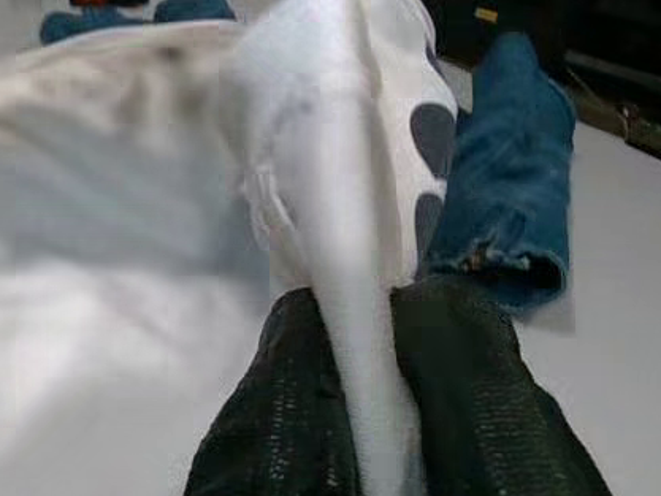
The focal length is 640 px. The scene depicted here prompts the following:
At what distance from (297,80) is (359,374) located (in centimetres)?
4.7

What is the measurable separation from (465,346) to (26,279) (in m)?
0.172

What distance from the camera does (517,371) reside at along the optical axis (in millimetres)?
66

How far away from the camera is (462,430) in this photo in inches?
2.41

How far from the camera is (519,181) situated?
0.430 m

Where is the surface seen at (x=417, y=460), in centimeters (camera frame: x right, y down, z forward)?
(0.9, 2.2, 6.6)

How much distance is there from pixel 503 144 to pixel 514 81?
80 mm

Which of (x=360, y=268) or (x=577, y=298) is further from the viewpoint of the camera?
(x=577, y=298)

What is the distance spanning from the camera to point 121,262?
0.224 m

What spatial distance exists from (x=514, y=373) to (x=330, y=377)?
0.019 m

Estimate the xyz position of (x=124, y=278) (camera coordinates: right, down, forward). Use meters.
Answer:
(-0.072, 0.011, 0.219)

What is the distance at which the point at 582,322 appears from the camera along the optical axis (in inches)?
12.33

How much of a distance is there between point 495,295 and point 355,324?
226mm

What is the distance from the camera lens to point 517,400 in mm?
62

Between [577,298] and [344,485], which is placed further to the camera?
[577,298]

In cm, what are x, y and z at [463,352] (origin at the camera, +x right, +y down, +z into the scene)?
(1.4, 1.1, 6.8)

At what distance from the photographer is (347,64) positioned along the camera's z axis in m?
0.089

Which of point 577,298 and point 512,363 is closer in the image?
point 512,363

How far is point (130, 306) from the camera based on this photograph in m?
0.210

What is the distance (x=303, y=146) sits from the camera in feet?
0.284
